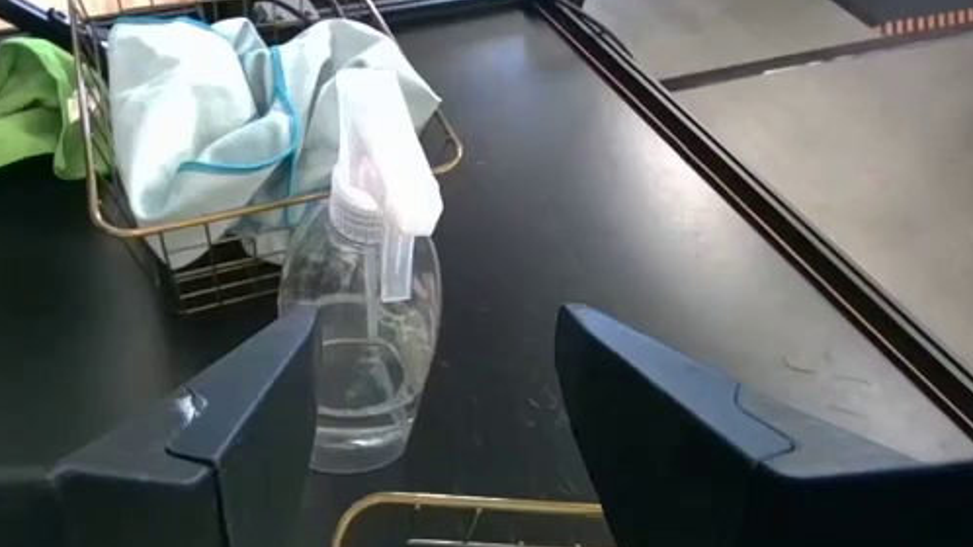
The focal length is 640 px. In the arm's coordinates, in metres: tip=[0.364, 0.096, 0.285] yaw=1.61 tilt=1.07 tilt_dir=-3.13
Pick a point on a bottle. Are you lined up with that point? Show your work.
Bottle: at (358, 333)
Where the gripper would land if lowered vertically: below the image
Error right in the image ≈ -0.021 m
Error up in the image ≈ 0.099 m
Image right, in the arm's axes = (cos(yaw), sin(yaw)) = (cos(1.61), sin(1.61)) = (-0.039, 0.999)
Image up, in the arm's axes = (-sin(yaw), cos(yaw)) = (-0.999, -0.039)
Move = error right × image right + error up × image up = -0.021 × (-0.039, 0.999) + 0.099 × (-0.999, -0.039) = (-0.098, -0.025) m
Goal = tip + move = (0.364, 0.096) + (-0.098, -0.025) = (0.266, 0.071) m
Distance to move = √((-0.098)² + (-0.025)²) = 0.101 m
Lined up (within 0.02 m)? 0.101 ≥ 0.02, so no
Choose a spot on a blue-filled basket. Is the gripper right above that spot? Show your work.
Blue-filled basket: at (262, 98)
Where the gripper would land if lowered vertically: below the image
Error right in the image ≈ -0.098 m
Error up in the image ≈ 0.310 m
Image right, in the arm's axes = (cos(yaw), sin(yaw)) = (cos(1.61), sin(1.61)) = (-0.039, 0.999)
Image up, in the arm's axes = (-sin(yaw), cos(yaw)) = (-0.999, -0.039)
Move = error right × image right + error up × image up = -0.098 × (-0.039, 0.999) + 0.310 × (-0.999, -0.039) = (-0.306, -0.110) m
Goal = tip + move = (0.364, 0.096) + (-0.306, -0.110) = (0.058, -0.014) m
Distance to move = √((-0.306)² + (-0.110)²) = 0.325 m
Lined up (within 0.02 m)? 0.325 ≥ 0.02, so no
